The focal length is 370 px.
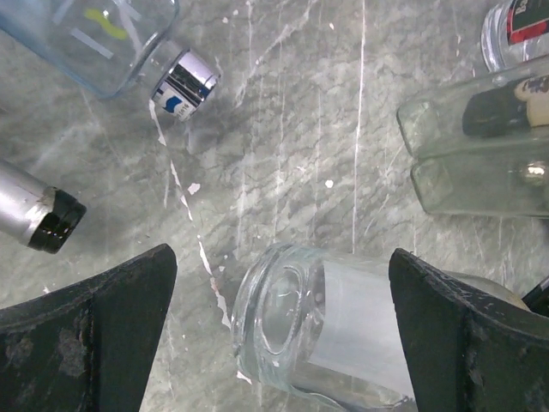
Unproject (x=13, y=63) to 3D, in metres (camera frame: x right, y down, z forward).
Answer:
(-0.145, -0.079, 0.213)

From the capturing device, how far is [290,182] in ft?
0.96

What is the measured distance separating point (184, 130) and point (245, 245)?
0.09 meters

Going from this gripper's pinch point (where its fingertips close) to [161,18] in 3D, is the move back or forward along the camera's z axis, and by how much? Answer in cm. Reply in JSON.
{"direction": "forward", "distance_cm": 3.4}

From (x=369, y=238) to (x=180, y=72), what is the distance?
0.21m

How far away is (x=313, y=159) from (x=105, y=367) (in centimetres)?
23.2

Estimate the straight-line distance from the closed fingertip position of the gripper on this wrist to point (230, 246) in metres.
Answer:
0.13

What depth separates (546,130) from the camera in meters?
0.31

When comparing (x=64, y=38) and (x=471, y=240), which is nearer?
(x=64, y=38)

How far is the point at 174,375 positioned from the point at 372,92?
0.28m

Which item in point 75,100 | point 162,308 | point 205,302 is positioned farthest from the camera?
point 205,302

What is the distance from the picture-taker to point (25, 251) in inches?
8.54

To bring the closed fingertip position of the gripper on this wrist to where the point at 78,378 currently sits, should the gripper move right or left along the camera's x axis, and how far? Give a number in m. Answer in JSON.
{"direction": "left", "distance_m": 0.046}

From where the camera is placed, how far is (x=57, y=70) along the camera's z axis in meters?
0.22

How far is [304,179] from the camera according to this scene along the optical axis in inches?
11.70

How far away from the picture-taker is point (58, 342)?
0.08m

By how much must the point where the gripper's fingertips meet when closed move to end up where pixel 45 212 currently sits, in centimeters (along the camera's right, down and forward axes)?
(-10.3, -1.6, 1.8)

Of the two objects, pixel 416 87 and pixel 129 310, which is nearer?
pixel 129 310

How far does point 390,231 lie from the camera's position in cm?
34.0

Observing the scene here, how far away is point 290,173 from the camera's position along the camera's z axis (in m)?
0.29

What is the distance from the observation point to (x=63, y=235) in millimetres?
177

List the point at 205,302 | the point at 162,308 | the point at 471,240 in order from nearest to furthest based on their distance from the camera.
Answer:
the point at 162,308 < the point at 205,302 < the point at 471,240

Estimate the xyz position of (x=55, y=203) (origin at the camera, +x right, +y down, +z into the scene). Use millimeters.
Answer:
(-98, -1, 171)

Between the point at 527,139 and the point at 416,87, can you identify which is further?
the point at 416,87

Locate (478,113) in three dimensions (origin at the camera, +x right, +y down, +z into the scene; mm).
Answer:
(206, -93, 360)

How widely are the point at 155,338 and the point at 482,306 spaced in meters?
0.10

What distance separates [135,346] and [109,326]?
1.9 cm
